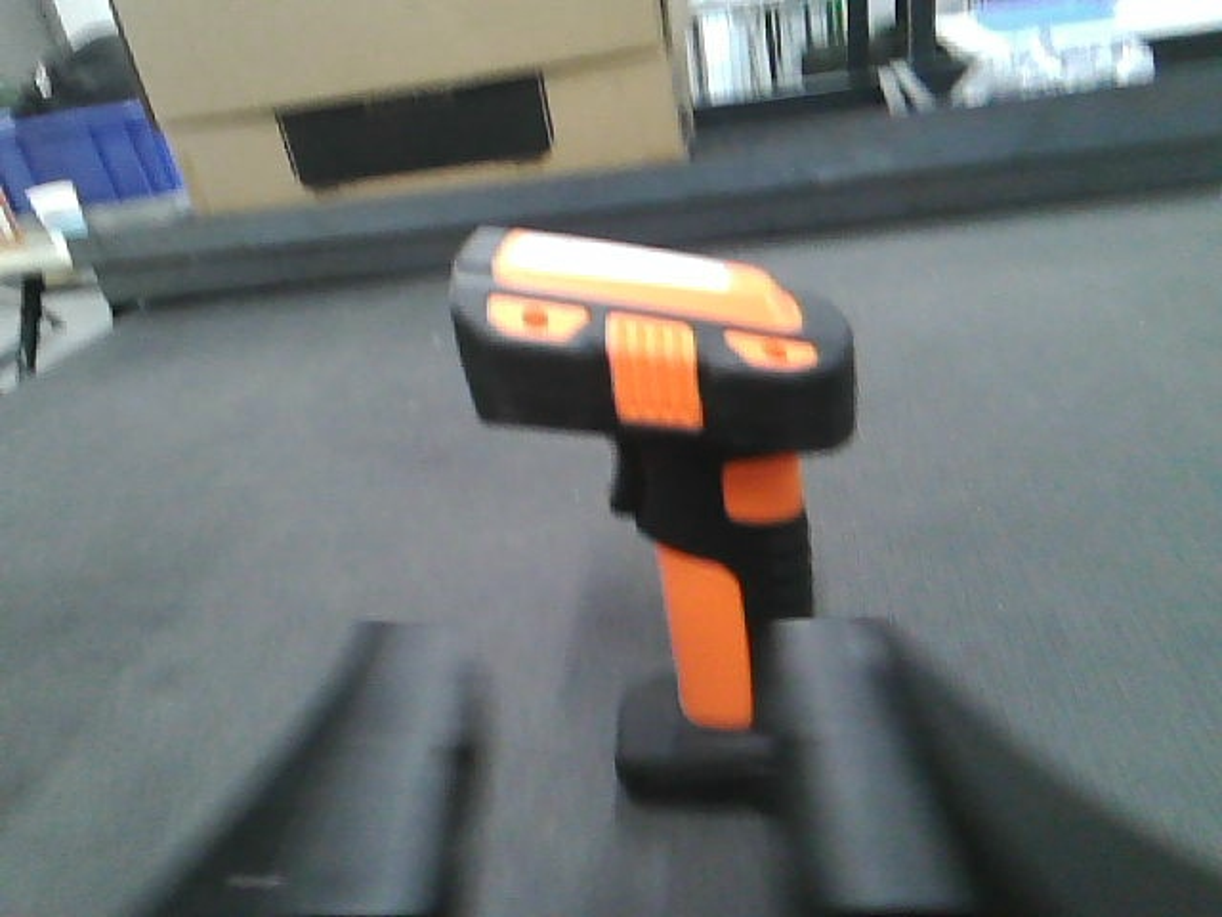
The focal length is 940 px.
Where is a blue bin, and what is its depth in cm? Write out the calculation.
Location: (104, 148)
Opposite edges: (81, 110), (94, 203)
Size in pixels = √((94 − 81)² + (203 − 110)²) = 94 px
True size ≈ 15.3 cm
Distance from the camera = focal length × true size / size in pixels = 940 × 15.3 / 94 = 153.0 cm
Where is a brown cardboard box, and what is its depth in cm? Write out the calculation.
Location: (226, 58)
Opposite edges: (136, 61), (573, 61)
Size in pixels = 573 − 136 = 437 px
True size ≈ 39.5 cm
Distance from the camera = focal length × true size / size in pixels = 940 × 39.5 / 437 = 85.0 cm
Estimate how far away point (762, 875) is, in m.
0.28
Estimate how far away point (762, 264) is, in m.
0.77
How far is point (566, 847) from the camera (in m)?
0.30
